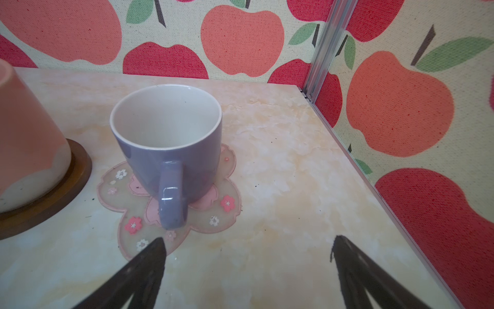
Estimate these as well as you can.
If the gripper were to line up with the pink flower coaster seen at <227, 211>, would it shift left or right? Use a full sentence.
Measured against the claw, the pink flower coaster seen at <227, 211> lies left.
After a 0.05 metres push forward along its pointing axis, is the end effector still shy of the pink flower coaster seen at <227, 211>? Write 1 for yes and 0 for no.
1
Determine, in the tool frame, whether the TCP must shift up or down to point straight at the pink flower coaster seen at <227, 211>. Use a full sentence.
To aim directly at the pink flower coaster seen at <227, 211>, the end effector must shift, in its own frame, down.
